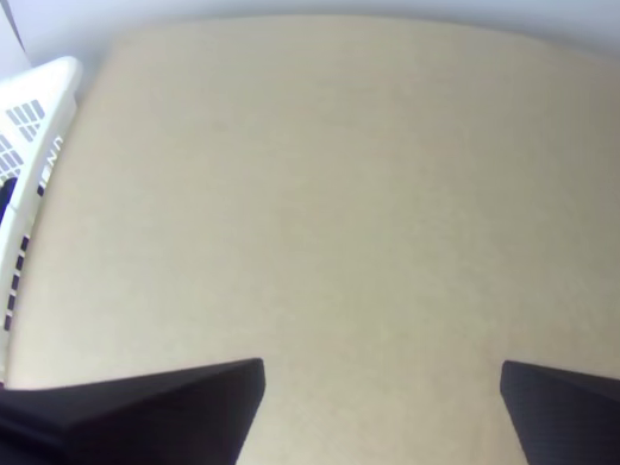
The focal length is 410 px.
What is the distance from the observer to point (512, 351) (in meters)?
0.27

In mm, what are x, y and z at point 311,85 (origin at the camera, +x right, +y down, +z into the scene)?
(-3, -149, 397)

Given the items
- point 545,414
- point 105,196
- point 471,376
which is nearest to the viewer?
point 545,414

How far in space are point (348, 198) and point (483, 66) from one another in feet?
0.80

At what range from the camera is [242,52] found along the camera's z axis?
42.9 centimetres

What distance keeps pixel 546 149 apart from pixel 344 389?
0.30 metres

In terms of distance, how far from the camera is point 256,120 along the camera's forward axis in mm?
377

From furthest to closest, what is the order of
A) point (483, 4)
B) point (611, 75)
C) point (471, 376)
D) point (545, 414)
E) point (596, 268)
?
point (483, 4)
point (611, 75)
point (596, 268)
point (471, 376)
point (545, 414)

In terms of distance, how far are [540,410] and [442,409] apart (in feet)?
0.65

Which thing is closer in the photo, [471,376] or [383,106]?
[471,376]

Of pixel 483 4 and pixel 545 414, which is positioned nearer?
pixel 545 414

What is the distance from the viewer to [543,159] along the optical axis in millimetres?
348

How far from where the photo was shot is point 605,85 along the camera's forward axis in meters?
0.41

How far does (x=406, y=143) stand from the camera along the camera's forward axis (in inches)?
14.10

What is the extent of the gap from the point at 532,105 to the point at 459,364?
297 millimetres

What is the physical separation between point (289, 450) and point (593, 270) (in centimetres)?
28.7

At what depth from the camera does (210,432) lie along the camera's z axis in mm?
79

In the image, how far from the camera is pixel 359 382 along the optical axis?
0.867ft

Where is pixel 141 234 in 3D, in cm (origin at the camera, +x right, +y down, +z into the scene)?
(-14.3, 0.0, 32.6)

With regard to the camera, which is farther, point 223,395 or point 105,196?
point 105,196

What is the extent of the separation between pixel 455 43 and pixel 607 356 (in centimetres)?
38.0

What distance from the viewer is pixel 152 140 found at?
0.37 meters

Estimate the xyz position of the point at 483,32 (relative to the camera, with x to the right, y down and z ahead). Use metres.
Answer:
(0.209, -0.262, 0.447)
